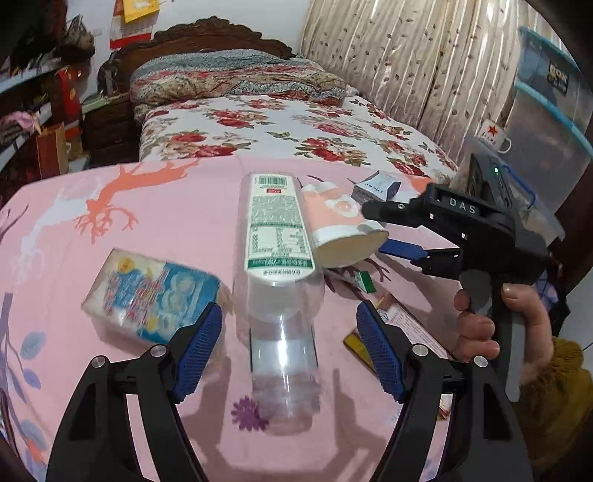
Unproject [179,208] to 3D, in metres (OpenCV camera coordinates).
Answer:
(-0.135, -0.050, 0.251)

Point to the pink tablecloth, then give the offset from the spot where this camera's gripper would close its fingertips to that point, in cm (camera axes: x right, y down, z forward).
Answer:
(167, 208), offset (-15.1, -8.6, 11.7)

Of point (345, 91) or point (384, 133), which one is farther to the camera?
point (345, 91)

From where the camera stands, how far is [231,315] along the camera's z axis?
6.83 inches

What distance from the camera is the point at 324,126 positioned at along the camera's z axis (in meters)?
0.857

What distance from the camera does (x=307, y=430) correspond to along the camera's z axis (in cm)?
12.2

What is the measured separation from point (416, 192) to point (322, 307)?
41.0 cm

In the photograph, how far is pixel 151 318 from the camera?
0.121 meters

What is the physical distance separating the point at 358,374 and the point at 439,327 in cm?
12.2

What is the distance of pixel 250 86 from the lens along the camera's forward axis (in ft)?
3.431

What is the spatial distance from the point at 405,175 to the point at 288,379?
555 millimetres

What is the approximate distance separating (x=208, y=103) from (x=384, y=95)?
3.990ft

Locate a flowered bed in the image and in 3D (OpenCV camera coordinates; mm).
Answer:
[278,126], at (-44, -446, 741)

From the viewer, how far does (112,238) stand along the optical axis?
19.5 centimetres

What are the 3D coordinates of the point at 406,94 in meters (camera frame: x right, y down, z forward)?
(0.778, -1.038, 1.117)

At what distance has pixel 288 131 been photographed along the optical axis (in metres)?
0.718

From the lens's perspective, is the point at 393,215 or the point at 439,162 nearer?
the point at 393,215

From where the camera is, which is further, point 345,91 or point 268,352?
point 345,91

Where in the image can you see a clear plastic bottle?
[276, 260]

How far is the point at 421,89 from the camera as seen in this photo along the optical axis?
1003 millimetres
